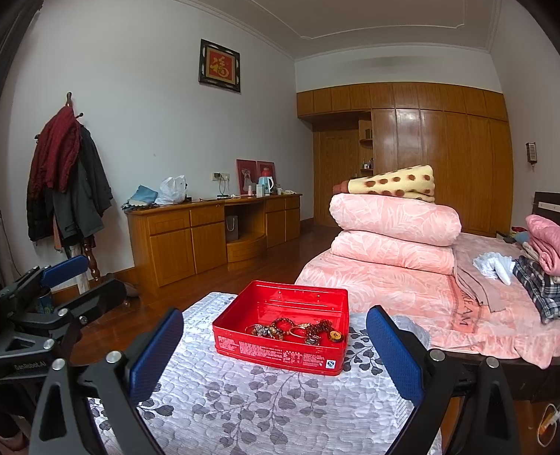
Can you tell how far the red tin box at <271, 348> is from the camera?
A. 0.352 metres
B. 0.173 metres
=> A.
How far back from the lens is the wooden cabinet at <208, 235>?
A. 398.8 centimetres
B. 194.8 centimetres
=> B.
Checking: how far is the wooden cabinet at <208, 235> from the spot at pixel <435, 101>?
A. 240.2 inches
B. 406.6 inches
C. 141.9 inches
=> C.
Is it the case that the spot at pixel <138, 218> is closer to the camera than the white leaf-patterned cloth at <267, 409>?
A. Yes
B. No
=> B.
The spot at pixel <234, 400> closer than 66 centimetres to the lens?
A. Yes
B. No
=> A.
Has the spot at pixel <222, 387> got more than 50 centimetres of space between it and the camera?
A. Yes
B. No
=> B.
